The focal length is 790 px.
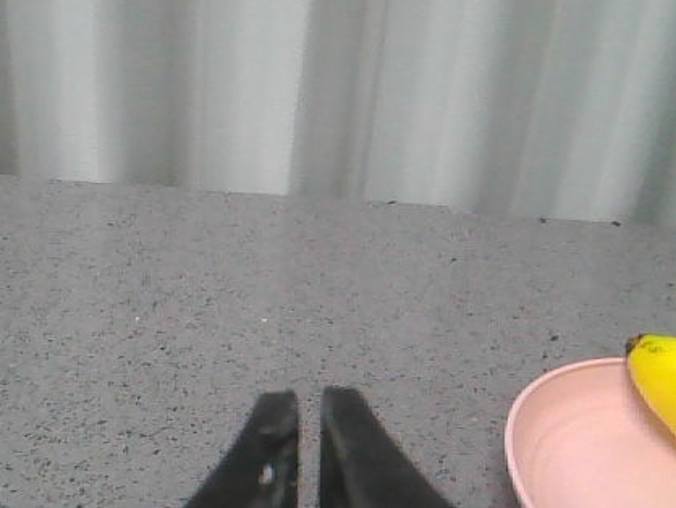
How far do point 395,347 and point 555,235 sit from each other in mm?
251

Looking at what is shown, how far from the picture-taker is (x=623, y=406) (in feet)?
1.411

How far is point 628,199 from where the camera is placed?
2.317ft

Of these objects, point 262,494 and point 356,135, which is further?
point 356,135

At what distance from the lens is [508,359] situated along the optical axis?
48.0 cm

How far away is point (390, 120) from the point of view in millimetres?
674

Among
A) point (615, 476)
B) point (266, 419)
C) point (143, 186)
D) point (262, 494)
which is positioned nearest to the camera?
point (262, 494)

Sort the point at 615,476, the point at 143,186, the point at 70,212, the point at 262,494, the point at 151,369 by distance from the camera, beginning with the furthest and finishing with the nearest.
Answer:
1. the point at 143,186
2. the point at 70,212
3. the point at 151,369
4. the point at 615,476
5. the point at 262,494

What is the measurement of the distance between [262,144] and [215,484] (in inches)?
23.91

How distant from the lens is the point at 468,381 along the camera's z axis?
455 millimetres

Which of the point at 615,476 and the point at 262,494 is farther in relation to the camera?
the point at 615,476

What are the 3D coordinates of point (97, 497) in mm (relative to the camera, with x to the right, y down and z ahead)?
(-103, 104, 338)

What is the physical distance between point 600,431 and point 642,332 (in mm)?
139

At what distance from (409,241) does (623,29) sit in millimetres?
242

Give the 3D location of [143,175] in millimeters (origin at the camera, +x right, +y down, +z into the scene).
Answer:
(-166, -67, 674)

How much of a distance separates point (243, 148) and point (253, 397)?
312 millimetres

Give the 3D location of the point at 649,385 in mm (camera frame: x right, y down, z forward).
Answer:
(155, 66, 405)

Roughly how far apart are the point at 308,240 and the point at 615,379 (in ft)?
0.834

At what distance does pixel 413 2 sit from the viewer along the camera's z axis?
2.082 feet

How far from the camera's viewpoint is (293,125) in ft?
2.184

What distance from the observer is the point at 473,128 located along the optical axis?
0.676m

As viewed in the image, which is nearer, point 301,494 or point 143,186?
point 301,494

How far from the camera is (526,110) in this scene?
67.6 cm
